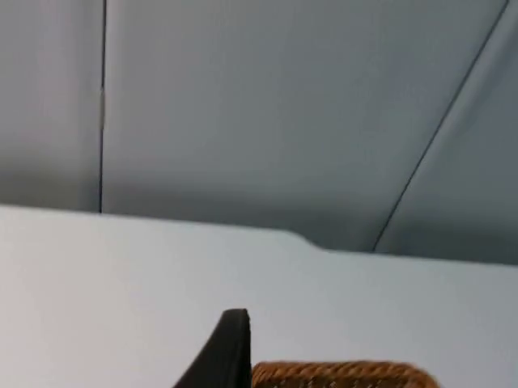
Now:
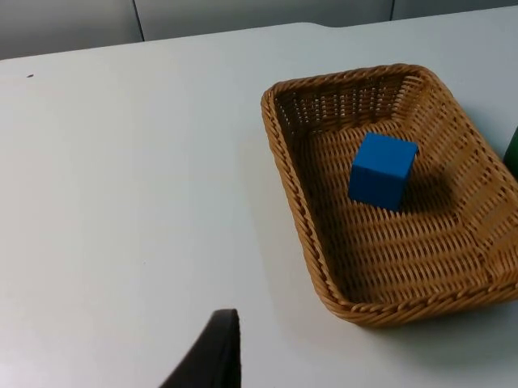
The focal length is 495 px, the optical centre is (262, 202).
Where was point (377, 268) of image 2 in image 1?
out of view
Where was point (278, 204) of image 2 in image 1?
out of view
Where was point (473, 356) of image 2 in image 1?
out of view
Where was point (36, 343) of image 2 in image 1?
out of view
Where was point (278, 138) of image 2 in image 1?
out of view
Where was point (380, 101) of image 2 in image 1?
out of view
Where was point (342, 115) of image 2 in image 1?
out of view
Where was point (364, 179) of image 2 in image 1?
out of view
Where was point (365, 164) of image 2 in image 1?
out of view
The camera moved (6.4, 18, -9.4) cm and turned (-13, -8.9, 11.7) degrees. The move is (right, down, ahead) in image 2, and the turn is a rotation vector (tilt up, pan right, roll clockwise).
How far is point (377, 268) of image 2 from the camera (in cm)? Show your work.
In image 1: out of view, so can't triangulate
Depth ≈ 46.1 cm
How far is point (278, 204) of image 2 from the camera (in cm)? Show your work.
In image 1: out of view, so can't triangulate
Depth ≈ 53.3 cm
